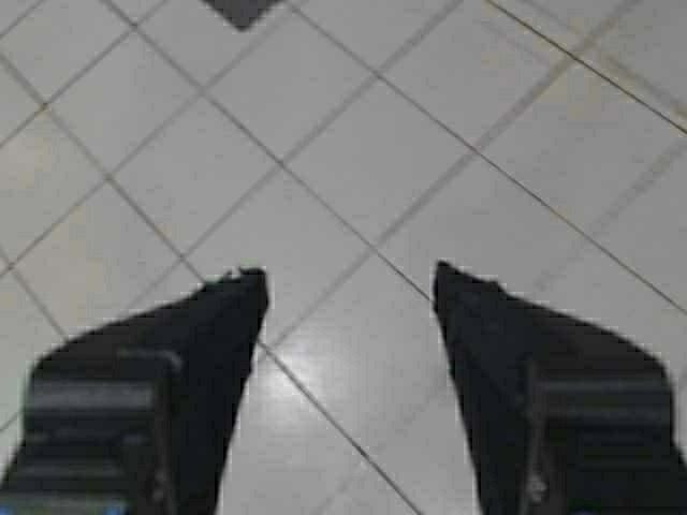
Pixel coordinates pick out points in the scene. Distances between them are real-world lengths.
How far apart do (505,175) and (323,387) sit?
53.7cm

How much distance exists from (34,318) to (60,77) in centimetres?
58.9

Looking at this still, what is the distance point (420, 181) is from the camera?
138.2 centimetres

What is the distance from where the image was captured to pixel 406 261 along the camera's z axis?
1333 millimetres

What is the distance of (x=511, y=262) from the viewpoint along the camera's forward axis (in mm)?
1293

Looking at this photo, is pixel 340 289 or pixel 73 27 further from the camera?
pixel 73 27

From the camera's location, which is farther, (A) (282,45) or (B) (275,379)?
(A) (282,45)

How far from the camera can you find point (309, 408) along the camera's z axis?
4.193 ft

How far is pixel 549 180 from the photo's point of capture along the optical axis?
52.41 inches

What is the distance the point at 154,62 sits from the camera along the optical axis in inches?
63.39

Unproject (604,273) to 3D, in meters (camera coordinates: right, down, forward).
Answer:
(0.420, 0.060, 1.255)

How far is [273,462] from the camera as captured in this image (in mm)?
1259

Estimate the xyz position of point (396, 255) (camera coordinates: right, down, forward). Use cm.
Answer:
(4.4, 3.0, 134.1)

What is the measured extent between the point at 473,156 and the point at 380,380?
47.7 centimetres

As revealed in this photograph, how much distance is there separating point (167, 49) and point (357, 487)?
1.069 m

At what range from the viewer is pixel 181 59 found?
5.246ft

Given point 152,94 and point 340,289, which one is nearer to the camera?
point 340,289

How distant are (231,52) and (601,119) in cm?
82.8

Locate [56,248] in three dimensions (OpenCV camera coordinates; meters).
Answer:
(-0.690, 0.018, 1.497)

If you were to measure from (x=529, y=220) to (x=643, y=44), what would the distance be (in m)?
0.442

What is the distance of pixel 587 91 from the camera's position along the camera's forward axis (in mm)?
1377
